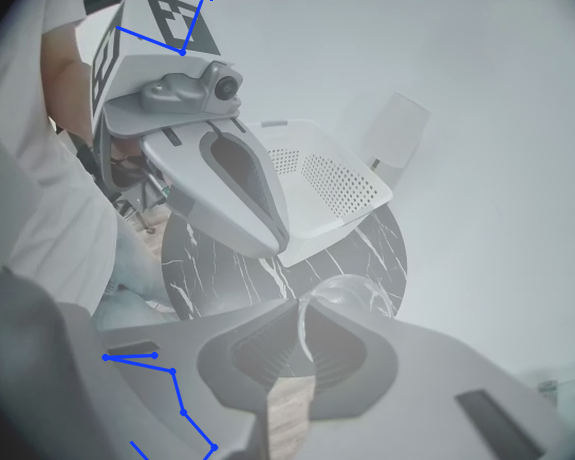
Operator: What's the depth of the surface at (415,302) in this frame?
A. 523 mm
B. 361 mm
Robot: A. 523 mm
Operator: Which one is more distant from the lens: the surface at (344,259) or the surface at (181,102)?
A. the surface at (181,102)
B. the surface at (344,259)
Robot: B. the surface at (344,259)
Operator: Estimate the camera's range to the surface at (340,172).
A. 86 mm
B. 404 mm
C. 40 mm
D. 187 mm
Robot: B. 404 mm
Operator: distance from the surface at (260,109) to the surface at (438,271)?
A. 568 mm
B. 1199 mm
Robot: B. 1199 mm
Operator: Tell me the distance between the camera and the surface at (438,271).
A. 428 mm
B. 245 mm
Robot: A. 428 mm
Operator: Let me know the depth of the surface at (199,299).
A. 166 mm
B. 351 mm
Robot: B. 351 mm
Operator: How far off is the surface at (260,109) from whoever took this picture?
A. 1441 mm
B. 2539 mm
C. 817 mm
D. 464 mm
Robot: C. 817 mm
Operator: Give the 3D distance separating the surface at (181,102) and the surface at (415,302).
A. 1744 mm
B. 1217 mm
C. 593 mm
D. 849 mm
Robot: D. 849 mm
